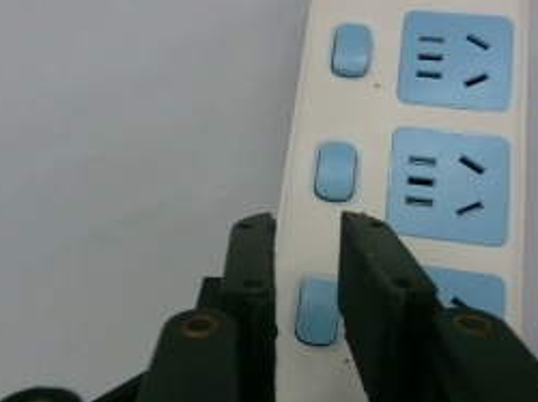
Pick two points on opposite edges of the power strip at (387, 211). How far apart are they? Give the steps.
Real size ≈ 7.0 cm
Edges: (281, 210), (522, 213)
Size in the image = √((522 - 281)² + (213 - 210)²) = 241 px
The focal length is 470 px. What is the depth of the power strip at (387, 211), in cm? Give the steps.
Distance from the camera = focal length · real size / size in the image = 470 · 7.0 / 241 = 13.7 cm
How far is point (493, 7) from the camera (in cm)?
15.2
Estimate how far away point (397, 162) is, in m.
0.141
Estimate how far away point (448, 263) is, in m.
0.131
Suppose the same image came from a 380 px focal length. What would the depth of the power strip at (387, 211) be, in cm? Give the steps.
Distance from the camera = focal length · real size / size in the image = 380 · 7.0 / 241 = 11.0 cm
